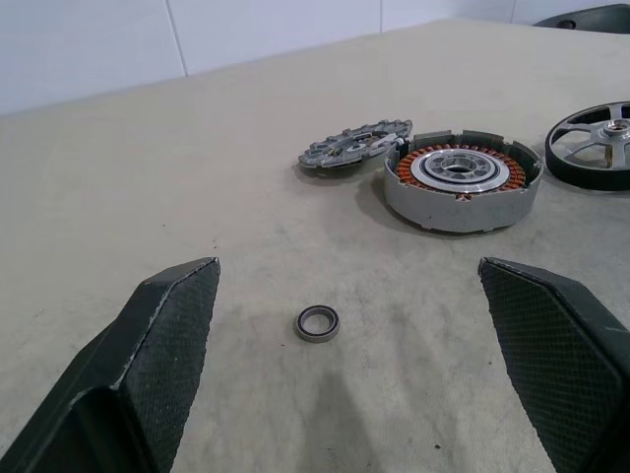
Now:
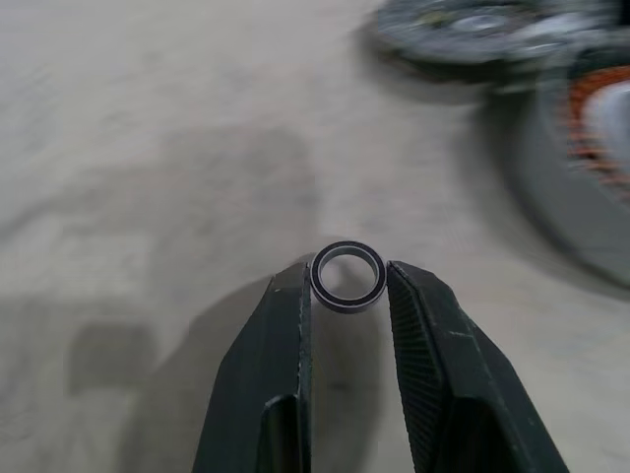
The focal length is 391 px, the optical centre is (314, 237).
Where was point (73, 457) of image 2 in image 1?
out of view
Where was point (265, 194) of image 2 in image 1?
[364, 319]
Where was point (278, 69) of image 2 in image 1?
[361, 237]
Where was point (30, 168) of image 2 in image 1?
hidden
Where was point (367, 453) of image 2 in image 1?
out of view
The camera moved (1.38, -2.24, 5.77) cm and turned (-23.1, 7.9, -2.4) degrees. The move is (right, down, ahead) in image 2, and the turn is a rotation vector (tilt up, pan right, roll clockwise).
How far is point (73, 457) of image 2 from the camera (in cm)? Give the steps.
Match in image 1: out of view, so can't triangulate
Depth ~ 8.9 cm
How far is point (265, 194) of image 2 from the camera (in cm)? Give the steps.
Match in image 1: (364, 319)
Lens distortion: small
Corrected for the turn = (364, 319) rotated by (23.1, -7.9, 2.4) degrees = (309, 160)
Parallax in x = 309 - 265 = 44 px
Pixels from centre = 309 - 314 = -5 px
Depth = (focal length * move right - pixels from centre * move ahead) / parallax = (391 * 1.38 - (-5) * 5.77) / 44 = (539.58 - (-28.85)) / 44 = 568.43 / 44 = 12.9 cm
